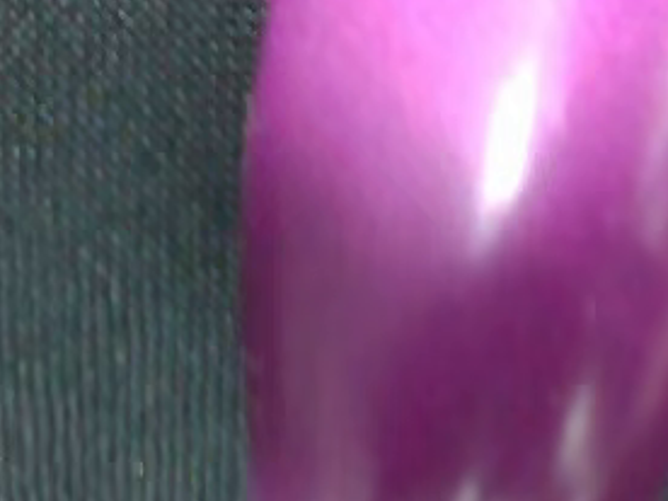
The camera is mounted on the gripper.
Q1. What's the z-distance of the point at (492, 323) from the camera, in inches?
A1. 4.8 in

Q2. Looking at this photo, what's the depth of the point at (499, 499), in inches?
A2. 5.0 in

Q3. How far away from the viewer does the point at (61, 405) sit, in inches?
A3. 7.2 in

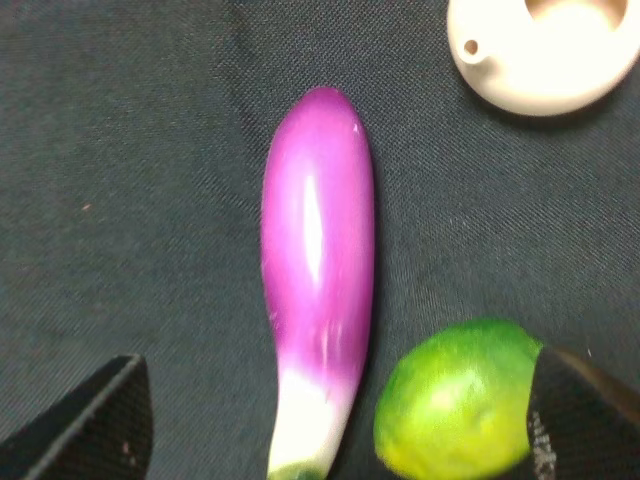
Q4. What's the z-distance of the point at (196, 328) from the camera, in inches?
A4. 11.2 in

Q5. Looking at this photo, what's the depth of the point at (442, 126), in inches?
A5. 11.9 in

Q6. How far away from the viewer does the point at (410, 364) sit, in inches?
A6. 10.2 in

